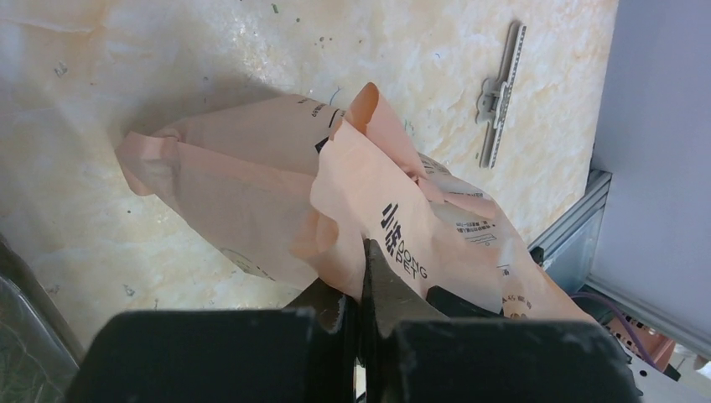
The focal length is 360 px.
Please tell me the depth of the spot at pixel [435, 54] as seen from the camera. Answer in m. 0.30 m
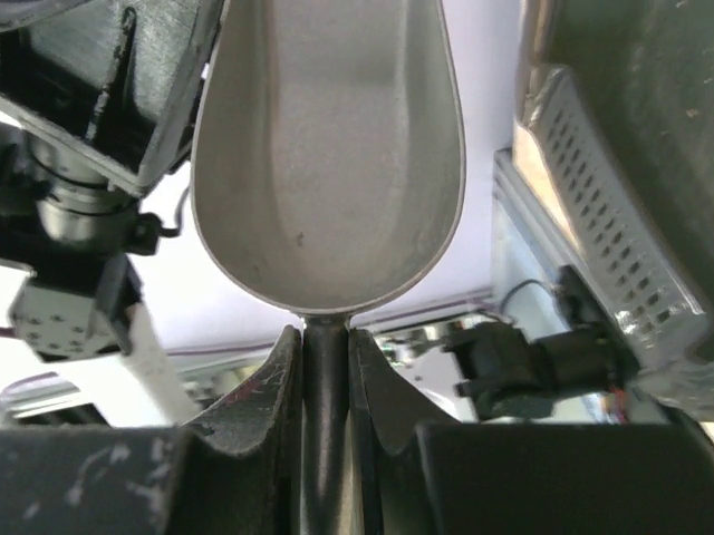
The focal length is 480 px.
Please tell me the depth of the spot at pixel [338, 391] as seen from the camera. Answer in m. 0.12 m
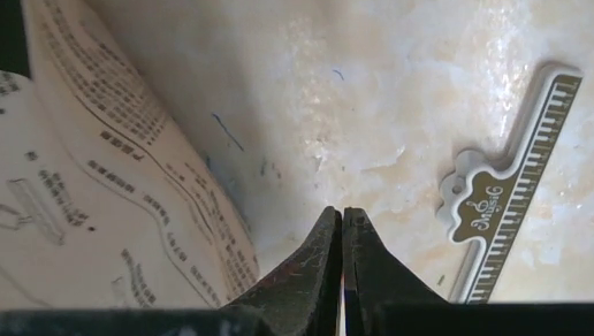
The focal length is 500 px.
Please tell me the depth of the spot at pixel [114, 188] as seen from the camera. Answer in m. 0.20 m
